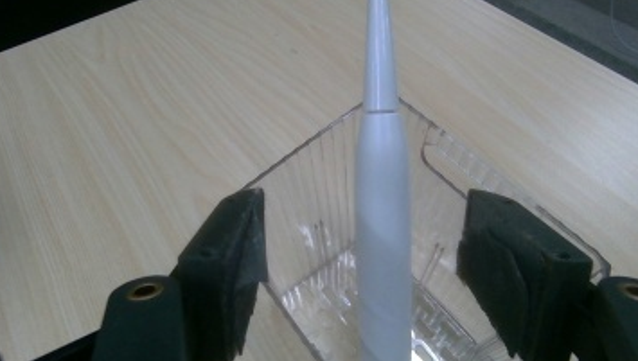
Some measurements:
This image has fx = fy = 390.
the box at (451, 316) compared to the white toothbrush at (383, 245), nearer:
The white toothbrush.
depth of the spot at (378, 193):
6 inches.
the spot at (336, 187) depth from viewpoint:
8 inches.
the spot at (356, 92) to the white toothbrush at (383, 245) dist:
9 inches.
